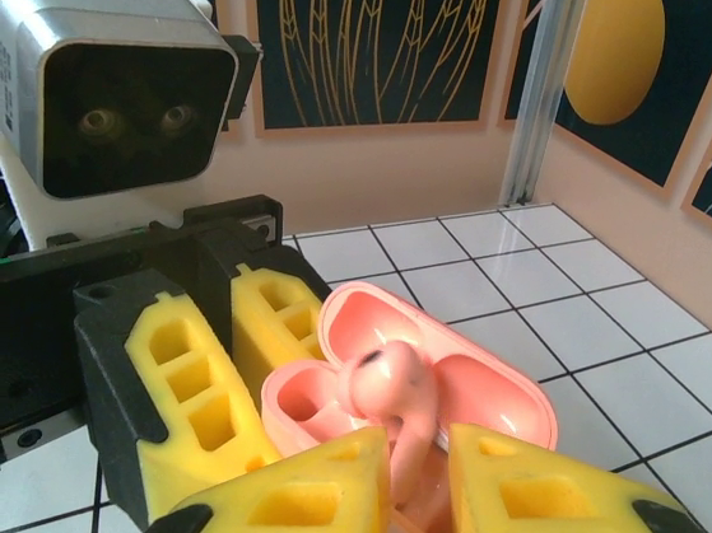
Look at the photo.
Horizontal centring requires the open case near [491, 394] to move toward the left.
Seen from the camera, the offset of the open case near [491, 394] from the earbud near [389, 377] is 2.0 cm right, 0.6 cm down and 0.9 cm forward.
